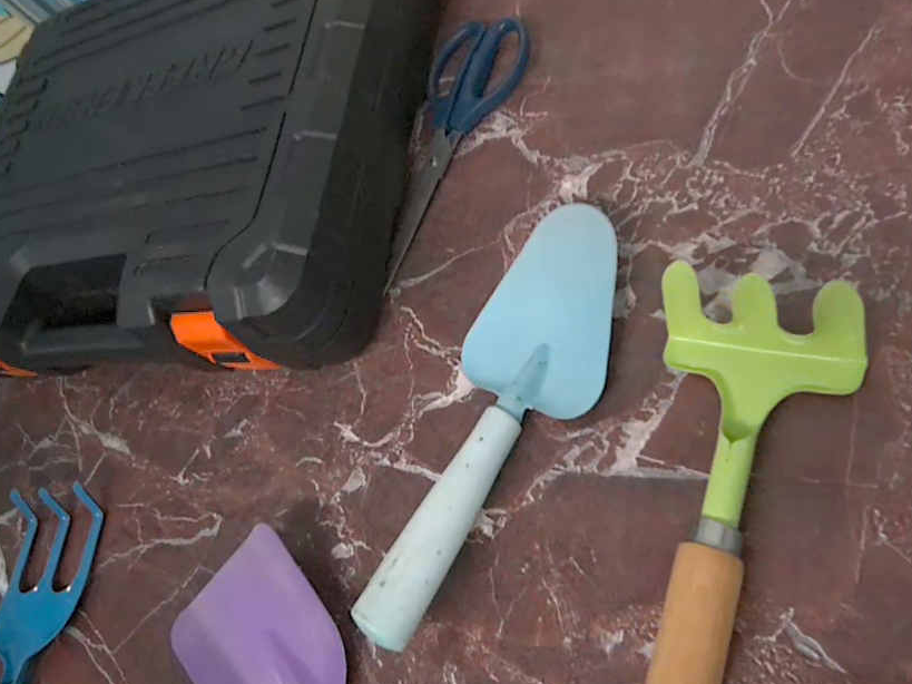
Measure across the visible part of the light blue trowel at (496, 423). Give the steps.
Actual size ≈ 18.8 cm
Edge pixels: (364, 634), (614, 235)
Size in the image = √((614 − 364)² + (634 − 235)²) = 471 px
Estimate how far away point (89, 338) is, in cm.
44.5
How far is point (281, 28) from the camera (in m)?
0.420
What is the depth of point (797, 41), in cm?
34.5
